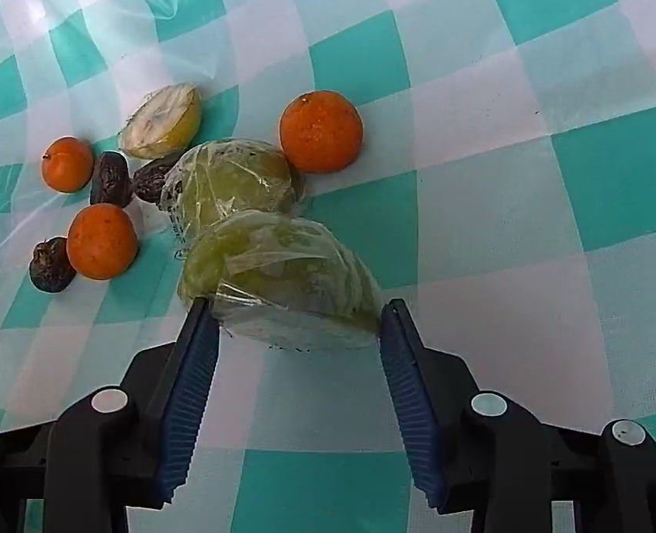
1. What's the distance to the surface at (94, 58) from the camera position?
About 32.4 cm.
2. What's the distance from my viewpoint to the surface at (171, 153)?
27.1 cm.
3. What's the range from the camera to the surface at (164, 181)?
Roughly 21.3 cm.
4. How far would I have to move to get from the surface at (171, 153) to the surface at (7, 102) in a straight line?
Best guess: 25.2 cm.
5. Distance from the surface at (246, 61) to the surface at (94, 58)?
approx 14.2 cm
